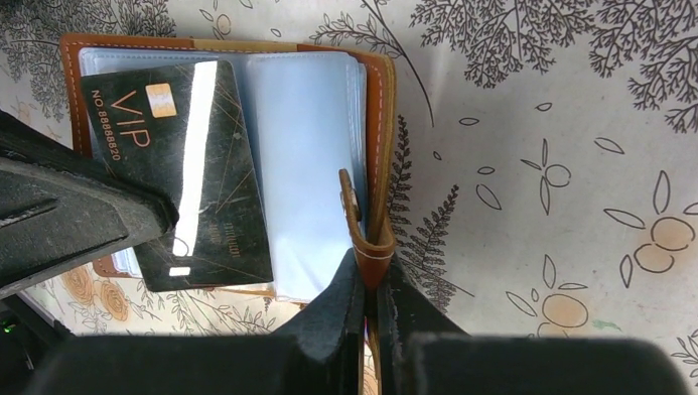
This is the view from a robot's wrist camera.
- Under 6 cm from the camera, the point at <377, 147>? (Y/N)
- N
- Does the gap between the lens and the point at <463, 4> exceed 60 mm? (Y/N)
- Y
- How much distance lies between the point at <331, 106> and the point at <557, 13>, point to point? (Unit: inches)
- ~2.7 in
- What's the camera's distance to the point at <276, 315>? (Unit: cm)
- That's 19.7 cm.
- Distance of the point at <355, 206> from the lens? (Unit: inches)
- 5.1 in, roughly.
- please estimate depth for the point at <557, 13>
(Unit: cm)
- Roughly 10.8 cm from the viewpoint.
